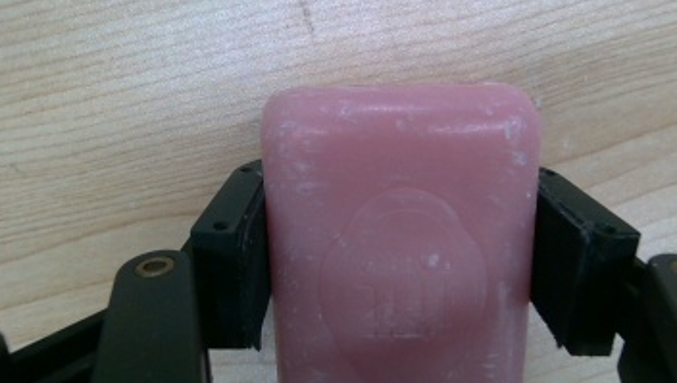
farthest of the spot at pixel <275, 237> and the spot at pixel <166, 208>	the spot at pixel <166, 208>
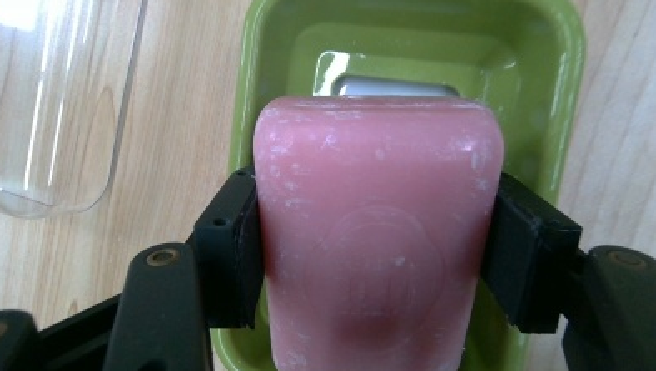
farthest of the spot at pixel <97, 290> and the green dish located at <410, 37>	the spot at pixel <97, 290>
